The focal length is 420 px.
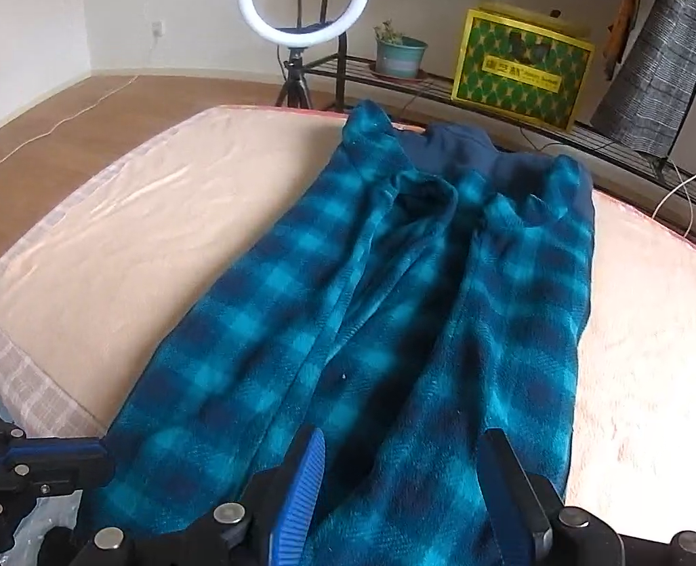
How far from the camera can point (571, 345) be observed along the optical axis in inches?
11.03

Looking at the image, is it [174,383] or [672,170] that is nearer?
[174,383]

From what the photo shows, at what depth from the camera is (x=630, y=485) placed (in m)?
0.228

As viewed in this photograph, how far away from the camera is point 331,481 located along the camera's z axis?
0.756 ft

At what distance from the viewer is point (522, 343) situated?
282 millimetres

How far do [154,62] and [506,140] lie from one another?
73.35 inches

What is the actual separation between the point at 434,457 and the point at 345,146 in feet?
1.223

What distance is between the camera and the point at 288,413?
10.13 inches

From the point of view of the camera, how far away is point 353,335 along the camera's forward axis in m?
0.308

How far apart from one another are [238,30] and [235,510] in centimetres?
202.7

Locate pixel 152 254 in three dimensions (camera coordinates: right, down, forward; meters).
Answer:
(-0.207, -0.033, 0.407)

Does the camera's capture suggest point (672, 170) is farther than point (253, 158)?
Yes

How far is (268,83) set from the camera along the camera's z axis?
1.745m

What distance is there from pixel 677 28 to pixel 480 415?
0.983 metres

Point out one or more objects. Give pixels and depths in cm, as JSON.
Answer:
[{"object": "blue plaid fleece", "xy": [392, 330], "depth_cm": 30.9}]

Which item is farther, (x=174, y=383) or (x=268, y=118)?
(x=268, y=118)

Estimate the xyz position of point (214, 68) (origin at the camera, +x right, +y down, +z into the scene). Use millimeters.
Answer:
(-680, -1062, 1809)

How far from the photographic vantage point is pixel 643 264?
1.401 ft
